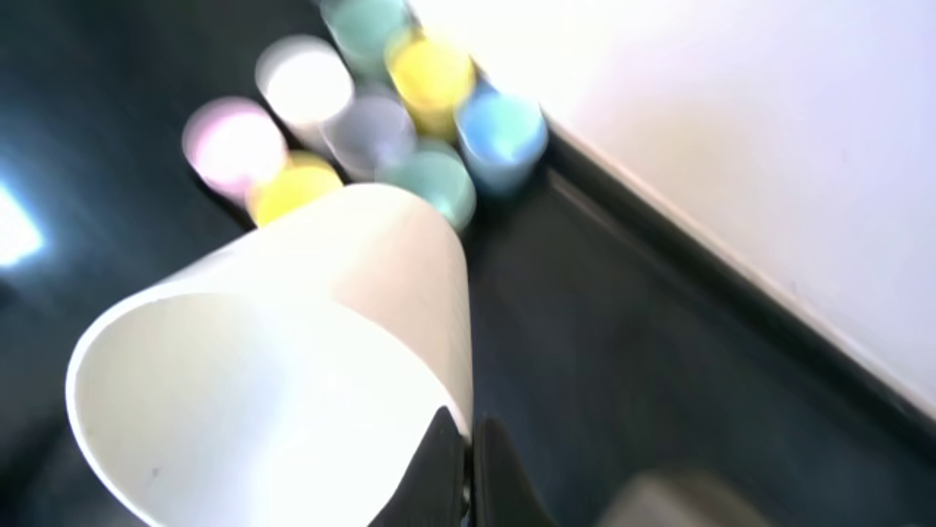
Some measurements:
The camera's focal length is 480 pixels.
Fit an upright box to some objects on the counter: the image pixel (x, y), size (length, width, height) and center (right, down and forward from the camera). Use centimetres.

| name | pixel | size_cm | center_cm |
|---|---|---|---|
| pink cup | [233, 144] | [17.1, 7.5, 9.1] | [-22.9, -11.8, 45.2] |

